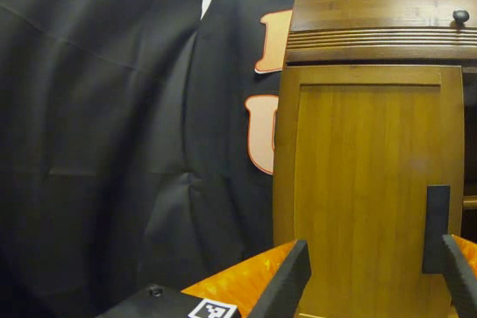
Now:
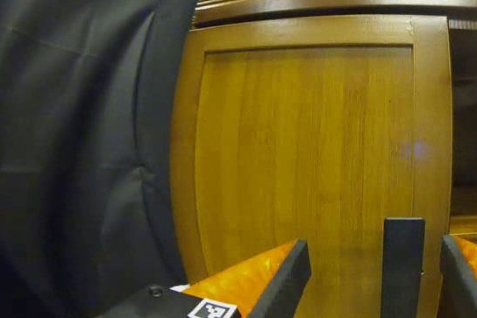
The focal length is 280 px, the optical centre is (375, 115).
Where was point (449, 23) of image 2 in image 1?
[463, 69]
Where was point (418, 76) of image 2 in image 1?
[444, 106]
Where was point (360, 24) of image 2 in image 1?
[407, 70]
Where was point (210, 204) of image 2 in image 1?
[304, 188]
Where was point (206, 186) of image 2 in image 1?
[303, 176]
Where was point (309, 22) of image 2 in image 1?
[375, 69]
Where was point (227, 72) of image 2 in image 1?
[319, 99]
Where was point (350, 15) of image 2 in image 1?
[399, 64]
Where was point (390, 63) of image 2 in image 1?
[427, 97]
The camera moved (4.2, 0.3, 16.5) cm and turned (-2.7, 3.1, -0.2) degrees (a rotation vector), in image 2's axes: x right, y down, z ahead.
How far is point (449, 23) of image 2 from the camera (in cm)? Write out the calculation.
In image 1: (463, 69)
Lens distortion: too large to triangulate
Estimated depth ≈ 25.7 cm
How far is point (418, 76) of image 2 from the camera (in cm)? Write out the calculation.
In image 1: (444, 106)
Lens distortion: too large to triangulate
Estimated depth ≈ 24.6 cm
